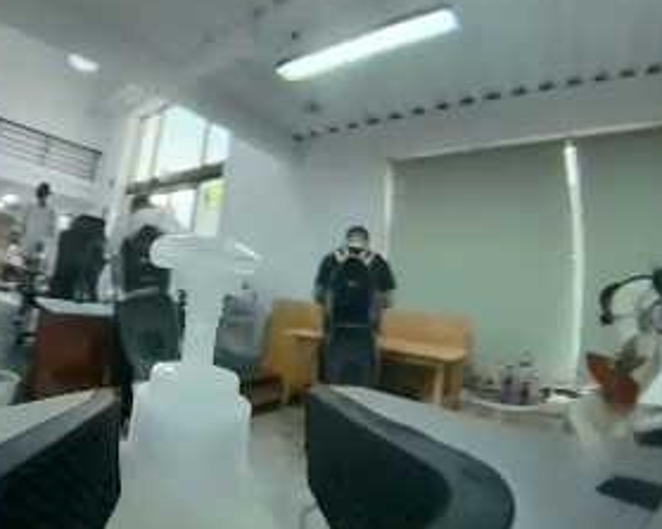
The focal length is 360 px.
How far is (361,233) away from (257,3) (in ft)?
5.923

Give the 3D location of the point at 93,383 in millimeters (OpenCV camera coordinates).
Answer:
(-1491, 843, 1984)

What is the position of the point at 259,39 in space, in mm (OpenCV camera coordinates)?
(-429, -1611, 2244)

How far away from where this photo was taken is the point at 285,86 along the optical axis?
3161 millimetres

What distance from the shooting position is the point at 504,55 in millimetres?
2601

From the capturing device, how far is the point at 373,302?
93.86 inches

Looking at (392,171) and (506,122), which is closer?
(506,122)

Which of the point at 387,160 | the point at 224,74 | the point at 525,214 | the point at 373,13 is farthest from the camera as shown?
the point at 387,160

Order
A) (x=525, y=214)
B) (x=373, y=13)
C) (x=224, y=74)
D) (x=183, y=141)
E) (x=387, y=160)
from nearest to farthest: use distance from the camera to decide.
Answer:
(x=373, y=13), (x=224, y=74), (x=525, y=214), (x=387, y=160), (x=183, y=141)

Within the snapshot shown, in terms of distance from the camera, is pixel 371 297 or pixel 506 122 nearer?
pixel 371 297

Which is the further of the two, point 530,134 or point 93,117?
point 93,117

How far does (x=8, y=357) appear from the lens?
6.206ft

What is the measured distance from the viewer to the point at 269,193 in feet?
15.048

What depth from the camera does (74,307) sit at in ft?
6.299

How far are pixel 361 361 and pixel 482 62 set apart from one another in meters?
2.473

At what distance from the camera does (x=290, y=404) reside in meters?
3.475

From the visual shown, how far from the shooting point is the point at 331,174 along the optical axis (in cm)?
420.8

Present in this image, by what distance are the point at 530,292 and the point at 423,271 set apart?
1.025 m

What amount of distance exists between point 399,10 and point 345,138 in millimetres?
2000

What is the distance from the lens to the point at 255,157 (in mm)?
4738

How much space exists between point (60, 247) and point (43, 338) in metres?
0.771

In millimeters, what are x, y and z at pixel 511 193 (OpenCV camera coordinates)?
(1725, -625, 3414)

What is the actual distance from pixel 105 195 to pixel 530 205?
5.318 m
